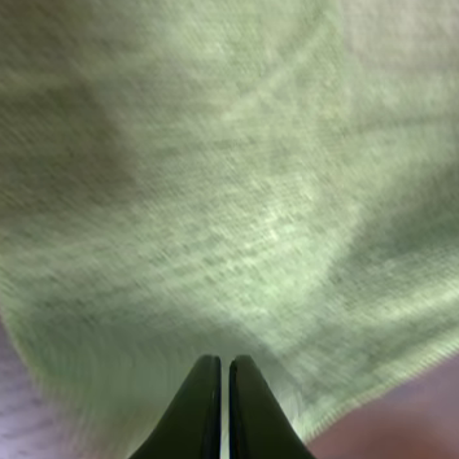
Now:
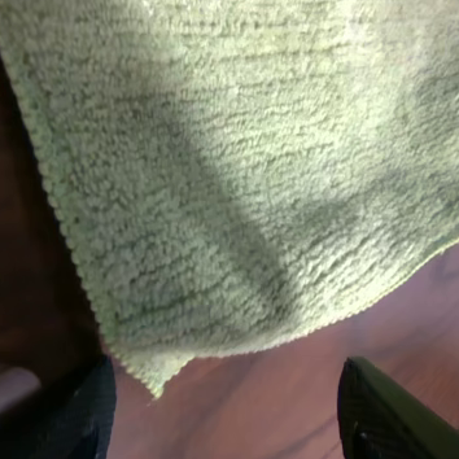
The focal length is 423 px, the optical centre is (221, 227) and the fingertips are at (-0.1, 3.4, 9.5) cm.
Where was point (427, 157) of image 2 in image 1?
[358, 313]
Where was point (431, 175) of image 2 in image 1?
[361, 330]
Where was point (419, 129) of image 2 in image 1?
[352, 287]
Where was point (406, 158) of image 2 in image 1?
[338, 313]
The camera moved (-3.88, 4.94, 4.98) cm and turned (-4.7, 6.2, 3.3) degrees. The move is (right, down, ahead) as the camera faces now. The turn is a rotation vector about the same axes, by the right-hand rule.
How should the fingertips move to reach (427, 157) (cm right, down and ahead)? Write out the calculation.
Same point in image 1: (358, 313)
Lens distortion: small
With the camera's turn undone = (358, 313) rotated by (4.7, -6.2, -3.3) degrees = (311, 269)
Disparity in x = 311 − 427 = -116 px
Pixels from centre = 311 − 221 = 90 px
Depth = (focal length × move right − pixels from centre × move ahead) ÷ disparity = (423 × (-3.88) − 90 × 4.98) ÷ (-116) = (-1641.24 − 448.2) ÷ (-116) = -2089.44 ÷ (-116) = 18.0 cm
Right of the camera = (x − centre x) × depth ÷ focal length = (427 − 221) × 18.0 ÷ 423 = 8.8 cm
Down from the camera = (y − centre y) × depth ÷ focal length = (157 − 227) × 18.0 ÷ 423 = -3.0 cm
Offset = (right, down, depth) − fingertips = (8.8, -3.0, 18.0) − (-0.1, 3.4, 9.5) = (8.9, -6.4, 8.5) cm
Would closing now pinch that exact spot? no
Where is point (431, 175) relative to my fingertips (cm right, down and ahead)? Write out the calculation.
Same point in image 1: (361, 330)
Lens distortion: small
With the camera's turn undone = (361, 330) rotated by (4.7, -6.2, -3.3) degrees = (314, 285)
Disparity in x = 314 − 431 = -117 px
Pixels from centre = 314 − 221 = 93 px
Depth = (focal length × move right − pixels from centre × move ahead) ÷ disparity = (423 × (-3.88) − 93 × 4.98) ÷ (-117) = (-1641.24 − 463.14) ÷ (-117) = -2104.38 ÷ (-117) = 18.0 cm
Right of the camera = (x − centre x) × depth ÷ focal length = (431 − 221) × 18.0 ÷ 423 = 8.9 cm
Down from the camera = (y − centre y) × depth ÷ focal length = (175 − 227) × 18.0 ÷ 423 = -2.2 cm
Offset = (right, down, depth) − fingertips = (8.9, -2.2, 18.0) − (-0.1, 3.4, 9.5) = (9.0, -5.6, 8.5) cm
Would closing now pinch that exact spot? no
